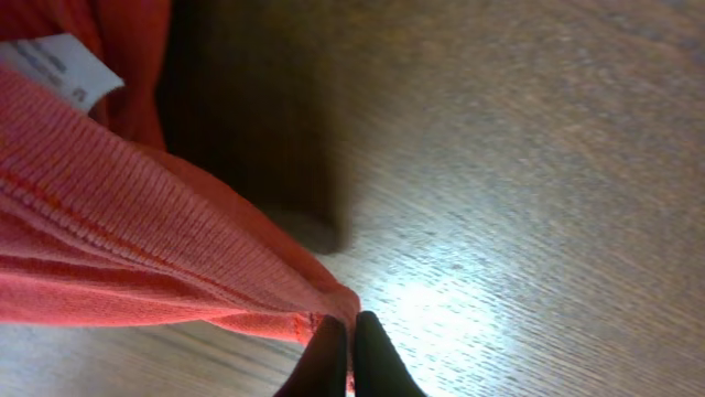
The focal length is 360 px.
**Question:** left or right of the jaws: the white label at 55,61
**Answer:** left

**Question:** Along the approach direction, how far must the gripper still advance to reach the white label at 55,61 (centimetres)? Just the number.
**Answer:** 2.1

